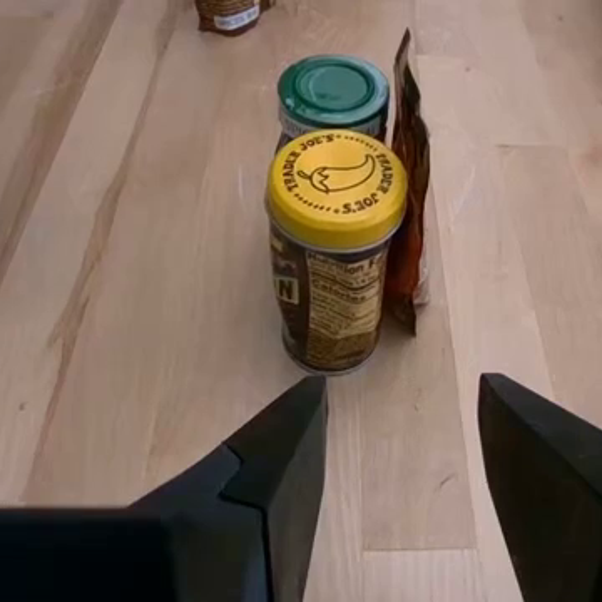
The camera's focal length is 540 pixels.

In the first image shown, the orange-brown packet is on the right.
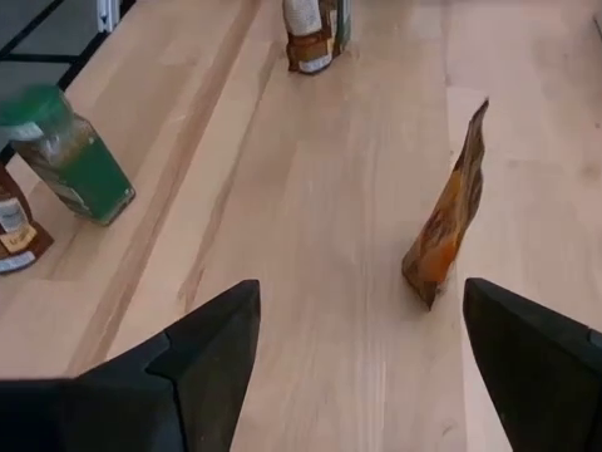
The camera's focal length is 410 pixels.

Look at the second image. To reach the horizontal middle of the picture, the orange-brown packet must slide left.
